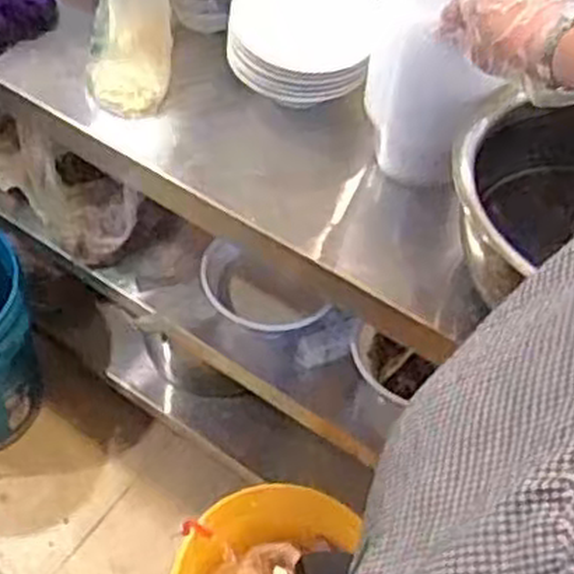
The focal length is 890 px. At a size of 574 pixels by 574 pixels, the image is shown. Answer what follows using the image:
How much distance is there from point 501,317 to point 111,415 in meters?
1.32

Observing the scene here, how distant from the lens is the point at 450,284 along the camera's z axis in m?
0.94

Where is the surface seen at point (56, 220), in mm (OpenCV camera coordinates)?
(-330, -94, 1255)

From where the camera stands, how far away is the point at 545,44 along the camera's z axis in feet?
2.24

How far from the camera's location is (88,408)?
1601 millimetres

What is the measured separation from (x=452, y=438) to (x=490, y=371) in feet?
0.09

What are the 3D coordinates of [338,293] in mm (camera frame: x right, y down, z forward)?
(53, 8, 942)

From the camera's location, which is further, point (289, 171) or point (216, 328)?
point (216, 328)

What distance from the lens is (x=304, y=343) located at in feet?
3.84

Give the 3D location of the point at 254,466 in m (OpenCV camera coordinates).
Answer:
(-0.056, 0.307, 1.492)

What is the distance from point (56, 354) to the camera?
5.306ft

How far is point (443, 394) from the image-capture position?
0.34 meters

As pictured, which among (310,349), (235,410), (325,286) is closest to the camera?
(325,286)

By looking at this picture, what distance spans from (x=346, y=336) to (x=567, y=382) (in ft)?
2.85

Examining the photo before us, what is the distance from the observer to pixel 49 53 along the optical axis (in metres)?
1.10

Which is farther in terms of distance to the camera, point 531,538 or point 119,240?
point 119,240

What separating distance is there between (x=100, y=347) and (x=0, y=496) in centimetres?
31.4

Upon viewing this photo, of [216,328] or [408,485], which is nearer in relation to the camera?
[408,485]

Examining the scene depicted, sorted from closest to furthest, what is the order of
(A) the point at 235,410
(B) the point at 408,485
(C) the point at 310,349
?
(B) the point at 408,485
(C) the point at 310,349
(A) the point at 235,410

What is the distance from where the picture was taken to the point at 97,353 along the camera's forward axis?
5.191 ft

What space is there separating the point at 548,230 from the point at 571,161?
0.07m

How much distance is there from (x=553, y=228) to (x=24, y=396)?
982mm

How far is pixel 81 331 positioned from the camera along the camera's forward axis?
1586mm
